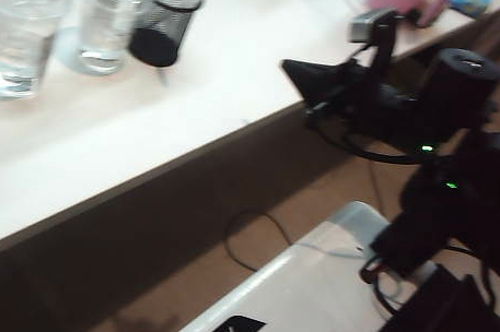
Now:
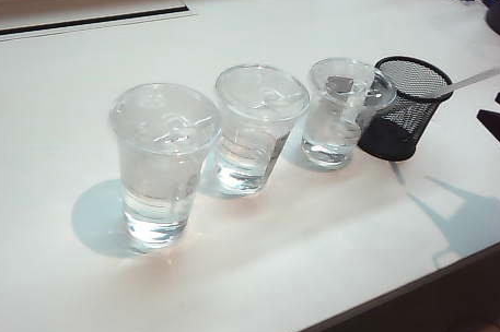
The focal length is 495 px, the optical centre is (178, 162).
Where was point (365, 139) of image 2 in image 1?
[135, 46]
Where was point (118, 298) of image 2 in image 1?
out of view
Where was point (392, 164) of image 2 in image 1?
[158, 69]
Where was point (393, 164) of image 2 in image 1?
[159, 69]
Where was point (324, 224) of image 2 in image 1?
[95, 121]
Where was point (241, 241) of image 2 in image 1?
[14, 139]
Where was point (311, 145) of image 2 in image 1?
[84, 51]
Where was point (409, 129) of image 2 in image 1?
[170, 37]
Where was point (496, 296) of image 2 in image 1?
[268, 193]
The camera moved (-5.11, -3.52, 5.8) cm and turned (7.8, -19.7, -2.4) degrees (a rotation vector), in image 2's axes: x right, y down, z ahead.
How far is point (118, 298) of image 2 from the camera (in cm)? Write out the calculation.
Same point in image 1: out of view, so can't triangulate
Depth: about 45.7 cm
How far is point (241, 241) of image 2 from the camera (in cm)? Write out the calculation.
Same point in image 1: (14, 139)
Lens distortion: small
Without the rotation = (14, 139) rotated by (-7.8, 19.7, 2.4) degrees = (190, 204)
Disparity in x = 190 - 241 = -51 px
Pixels from centre = 190 - 178 = 12 px
Depth = (focal length * move right - pixels from centre * move ahead) / disparity = (495 * (-5.11) - 12 * 5.8) / (-51) = (-2529.45 - 69.6) / (-51) = -2599.05 / (-51) = 51.0 cm
